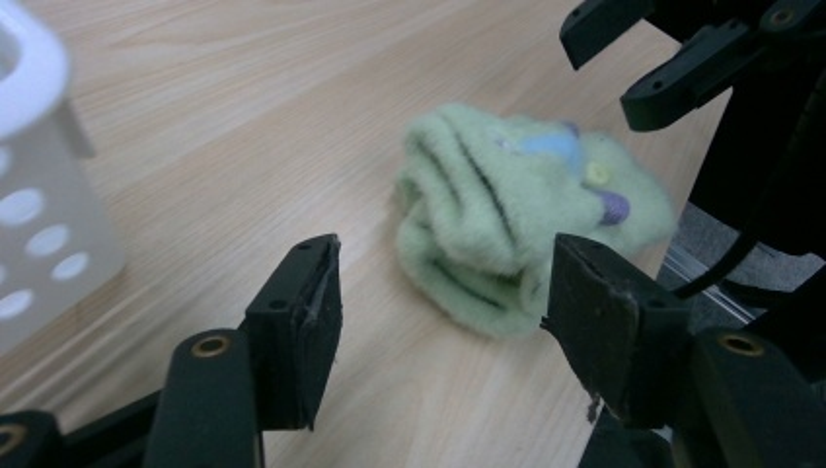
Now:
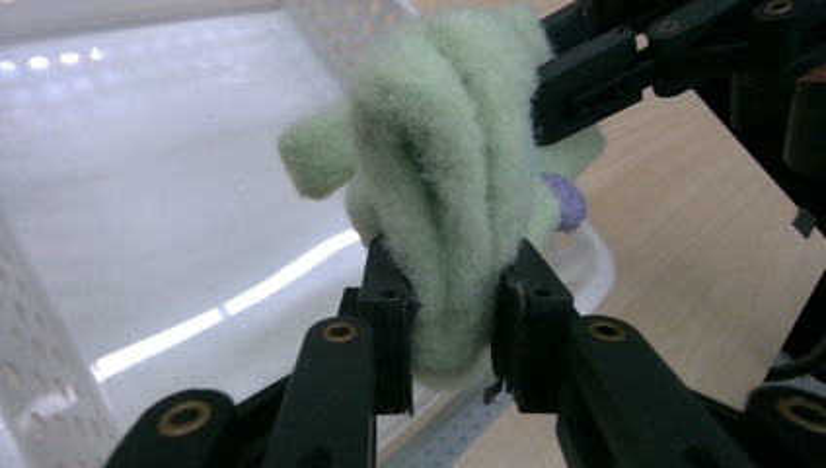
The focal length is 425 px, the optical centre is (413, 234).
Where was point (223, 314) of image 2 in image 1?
out of view
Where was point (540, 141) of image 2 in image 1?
moved
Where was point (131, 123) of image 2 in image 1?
out of view
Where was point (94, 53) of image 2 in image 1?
out of view
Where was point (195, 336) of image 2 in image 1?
out of view
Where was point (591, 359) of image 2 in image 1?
on the gripper
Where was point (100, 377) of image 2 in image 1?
out of view
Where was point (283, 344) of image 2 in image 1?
out of view
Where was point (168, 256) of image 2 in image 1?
out of view
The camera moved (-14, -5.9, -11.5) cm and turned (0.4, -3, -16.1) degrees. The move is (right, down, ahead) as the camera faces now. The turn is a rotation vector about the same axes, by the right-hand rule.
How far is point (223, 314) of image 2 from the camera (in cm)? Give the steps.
Match in image 1: out of view, so can't triangulate
Depth ≈ 20.3 cm
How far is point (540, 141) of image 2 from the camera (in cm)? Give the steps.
Match in image 1: it moved, so can't triangulate
Depth ≈ 13.6 cm
